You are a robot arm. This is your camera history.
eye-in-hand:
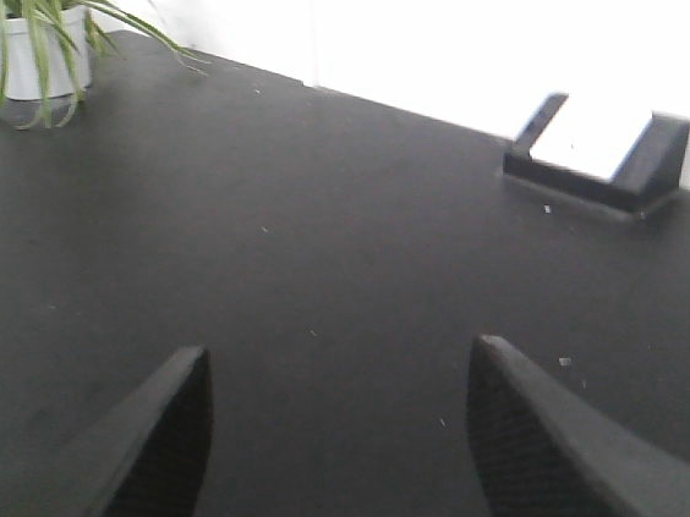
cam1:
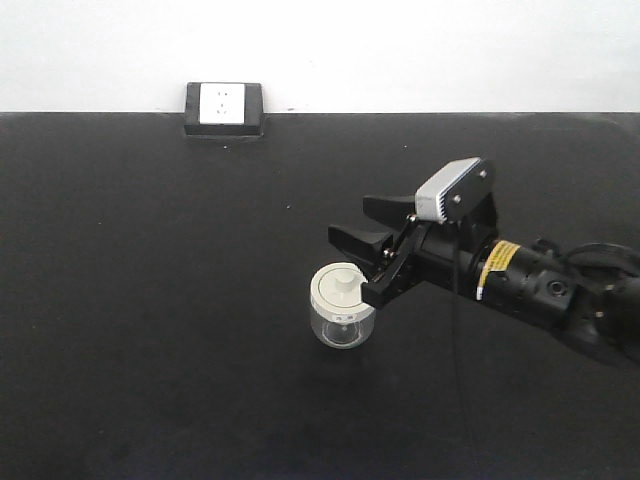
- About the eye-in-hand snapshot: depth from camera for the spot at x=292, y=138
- 813 millimetres
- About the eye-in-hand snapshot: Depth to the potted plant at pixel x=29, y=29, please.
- 863 millimetres
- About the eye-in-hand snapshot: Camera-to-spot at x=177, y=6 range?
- 1227 millimetres
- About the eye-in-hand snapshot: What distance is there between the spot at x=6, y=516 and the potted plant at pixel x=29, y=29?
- 971 millimetres
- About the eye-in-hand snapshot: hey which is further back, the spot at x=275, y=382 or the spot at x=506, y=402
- The spot at x=275, y=382
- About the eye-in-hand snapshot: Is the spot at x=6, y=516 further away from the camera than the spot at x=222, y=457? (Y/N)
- N
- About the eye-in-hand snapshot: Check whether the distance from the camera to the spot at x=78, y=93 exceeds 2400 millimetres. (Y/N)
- N
